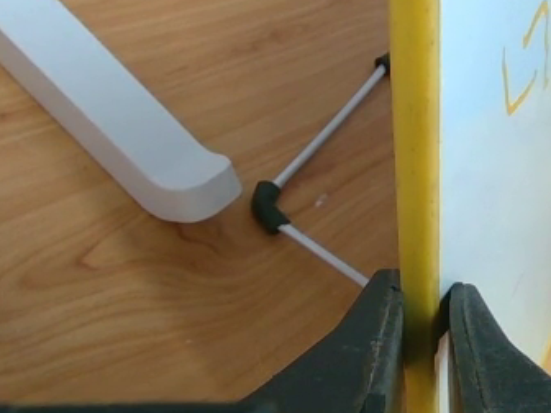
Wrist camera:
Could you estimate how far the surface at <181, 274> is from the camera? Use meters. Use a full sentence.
From the lens, the surface at <181, 274> is about 0.292 meters away.

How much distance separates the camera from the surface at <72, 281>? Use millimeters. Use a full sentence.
The estimated depth of the surface at <72, 281> from the camera is 275 millimeters.

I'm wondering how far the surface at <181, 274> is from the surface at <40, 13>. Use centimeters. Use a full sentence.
In the real scene, the surface at <40, 13> and the surface at <181, 274> are separated by 11.8 centimeters, point to point.

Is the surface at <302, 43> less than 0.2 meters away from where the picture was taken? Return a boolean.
false

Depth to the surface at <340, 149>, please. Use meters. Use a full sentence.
From the viewpoint of this photo, the surface at <340, 149> is 0.358 meters away.

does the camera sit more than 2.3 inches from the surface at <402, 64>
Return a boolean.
true

